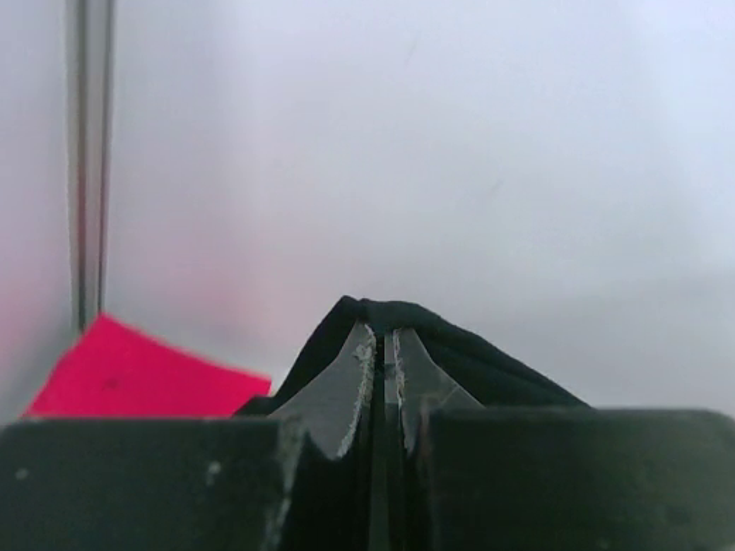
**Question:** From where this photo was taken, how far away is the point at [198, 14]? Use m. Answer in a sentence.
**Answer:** The point at [198, 14] appears at a camera distance of 0.470 metres.

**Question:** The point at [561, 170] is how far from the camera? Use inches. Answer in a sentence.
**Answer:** Measured from the camera, the point at [561, 170] is 19.8 inches away.

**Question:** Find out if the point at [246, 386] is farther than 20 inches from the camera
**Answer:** Yes

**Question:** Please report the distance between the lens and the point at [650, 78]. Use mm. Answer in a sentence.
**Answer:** Looking through the camera, the point at [650, 78] is about 437 millimetres away.

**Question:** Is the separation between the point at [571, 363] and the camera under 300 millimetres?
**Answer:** No

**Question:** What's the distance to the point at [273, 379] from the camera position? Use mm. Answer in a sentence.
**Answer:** From the viewpoint of this photo, the point at [273, 379] is 765 millimetres away.

